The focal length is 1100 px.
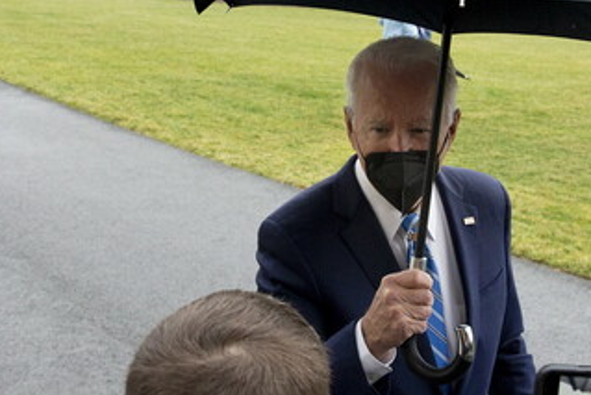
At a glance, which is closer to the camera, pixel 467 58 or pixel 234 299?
pixel 234 299

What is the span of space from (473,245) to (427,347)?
28 cm

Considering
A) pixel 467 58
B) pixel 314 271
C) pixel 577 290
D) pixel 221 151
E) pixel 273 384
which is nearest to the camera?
pixel 273 384

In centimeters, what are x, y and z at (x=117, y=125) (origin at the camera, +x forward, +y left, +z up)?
(1278, 203, 83)

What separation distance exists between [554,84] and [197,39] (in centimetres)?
880

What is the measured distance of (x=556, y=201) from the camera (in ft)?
31.3

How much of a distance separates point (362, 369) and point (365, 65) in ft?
2.28

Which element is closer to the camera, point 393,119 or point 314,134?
point 393,119

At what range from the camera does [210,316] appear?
5.66 feet

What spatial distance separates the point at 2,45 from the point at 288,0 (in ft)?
61.1

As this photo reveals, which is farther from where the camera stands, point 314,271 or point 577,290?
point 577,290

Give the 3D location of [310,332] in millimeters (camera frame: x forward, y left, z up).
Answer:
(1810, -25, -220)

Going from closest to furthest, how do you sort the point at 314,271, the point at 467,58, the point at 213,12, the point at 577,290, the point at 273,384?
the point at 273,384, the point at 314,271, the point at 577,290, the point at 467,58, the point at 213,12

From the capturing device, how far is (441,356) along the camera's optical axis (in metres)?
2.49

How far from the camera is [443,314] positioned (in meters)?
2.53

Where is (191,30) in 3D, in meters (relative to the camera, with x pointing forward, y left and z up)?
(26.29, 2.46, 3.97)

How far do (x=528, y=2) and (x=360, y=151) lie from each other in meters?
0.76

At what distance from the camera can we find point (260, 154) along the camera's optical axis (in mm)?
11189

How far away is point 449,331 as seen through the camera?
2.52 metres

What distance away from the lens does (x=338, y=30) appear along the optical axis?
2850 cm

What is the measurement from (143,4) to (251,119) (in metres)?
22.8

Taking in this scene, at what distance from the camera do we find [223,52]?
21.5 meters

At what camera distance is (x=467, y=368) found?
239cm
